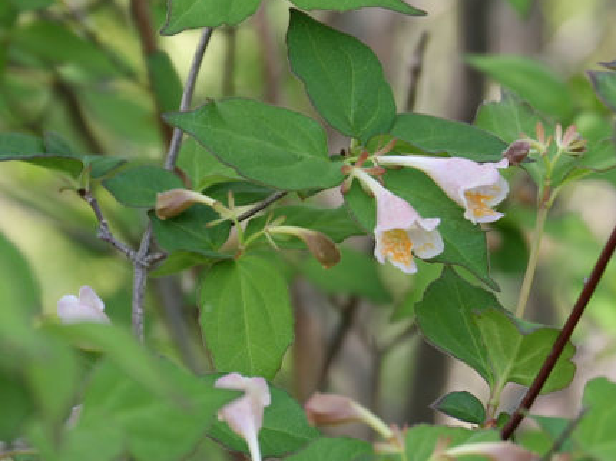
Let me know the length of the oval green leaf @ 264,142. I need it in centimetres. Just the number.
4.1
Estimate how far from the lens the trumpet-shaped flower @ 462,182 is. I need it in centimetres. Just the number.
31.4
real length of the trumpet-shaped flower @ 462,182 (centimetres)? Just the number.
2.9
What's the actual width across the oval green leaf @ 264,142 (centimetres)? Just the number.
1.7
